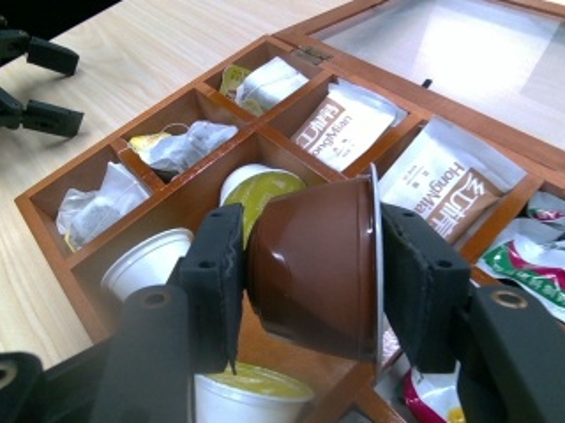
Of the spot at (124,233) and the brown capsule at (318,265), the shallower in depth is the brown capsule at (318,265).
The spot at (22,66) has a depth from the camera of 15.7 inches.
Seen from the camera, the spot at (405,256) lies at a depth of 3.2 inches.
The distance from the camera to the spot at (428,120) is 7.8 inches.
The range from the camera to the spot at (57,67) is 14.3 inches.
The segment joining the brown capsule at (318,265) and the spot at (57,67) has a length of 15.3 inches.
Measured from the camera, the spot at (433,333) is 3.0 inches away.
